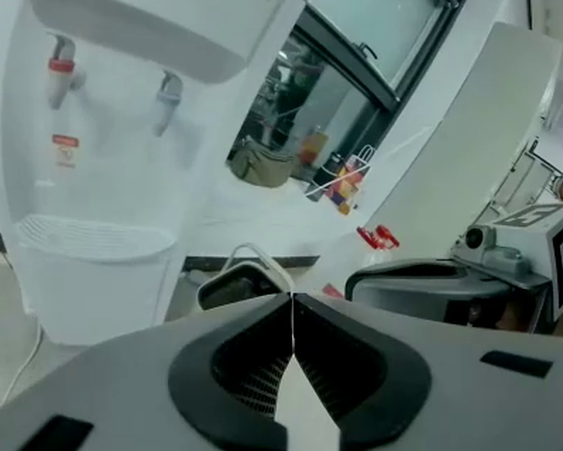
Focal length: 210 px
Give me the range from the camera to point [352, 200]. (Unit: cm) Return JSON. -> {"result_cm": 110.3}
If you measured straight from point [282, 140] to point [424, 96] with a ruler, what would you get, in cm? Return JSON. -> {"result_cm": 91.3}
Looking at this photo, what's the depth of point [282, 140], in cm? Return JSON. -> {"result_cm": 125.3}
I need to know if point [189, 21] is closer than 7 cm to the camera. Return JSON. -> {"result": false}
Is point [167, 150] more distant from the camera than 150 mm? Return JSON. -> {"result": true}
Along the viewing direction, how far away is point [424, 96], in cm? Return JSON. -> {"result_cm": 94.0}
